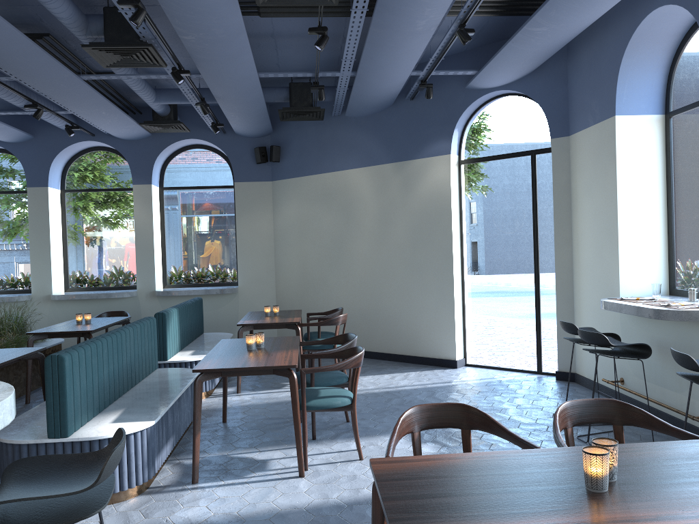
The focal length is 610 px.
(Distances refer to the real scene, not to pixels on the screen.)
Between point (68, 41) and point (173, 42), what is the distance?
3.67 ft

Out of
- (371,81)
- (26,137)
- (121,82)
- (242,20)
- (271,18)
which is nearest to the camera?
(242,20)

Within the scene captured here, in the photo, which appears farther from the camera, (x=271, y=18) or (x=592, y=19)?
(x=271, y=18)

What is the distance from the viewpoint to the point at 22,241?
9.93m

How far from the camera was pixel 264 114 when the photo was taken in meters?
8.33

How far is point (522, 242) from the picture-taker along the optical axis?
718cm

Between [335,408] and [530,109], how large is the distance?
451 cm

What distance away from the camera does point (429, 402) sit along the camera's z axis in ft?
19.5

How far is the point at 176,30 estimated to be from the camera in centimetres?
517

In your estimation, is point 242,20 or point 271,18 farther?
point 271,18

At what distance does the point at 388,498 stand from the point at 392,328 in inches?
253

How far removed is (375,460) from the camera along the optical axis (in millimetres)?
2155

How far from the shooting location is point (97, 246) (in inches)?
395

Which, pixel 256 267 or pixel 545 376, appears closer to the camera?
pixel 545 376

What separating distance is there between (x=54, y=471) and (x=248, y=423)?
3602 millimetres

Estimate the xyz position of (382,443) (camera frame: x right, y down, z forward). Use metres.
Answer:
(0.26, 1.42, 4.71)

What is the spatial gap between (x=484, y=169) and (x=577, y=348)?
2410 mm

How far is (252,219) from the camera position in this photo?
9704mm

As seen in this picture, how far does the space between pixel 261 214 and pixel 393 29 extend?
5.03m

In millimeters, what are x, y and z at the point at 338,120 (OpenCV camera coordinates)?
(-153, -2043, 8732)

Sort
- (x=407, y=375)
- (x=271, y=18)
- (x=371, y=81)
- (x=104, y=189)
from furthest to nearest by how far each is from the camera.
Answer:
(x=104, y=189) → (x=407, y=375) → (x=371, y=81) → (x=271, y=18)

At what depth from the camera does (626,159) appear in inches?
221

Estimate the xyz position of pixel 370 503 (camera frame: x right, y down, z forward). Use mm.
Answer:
(124, 1439, 3600)
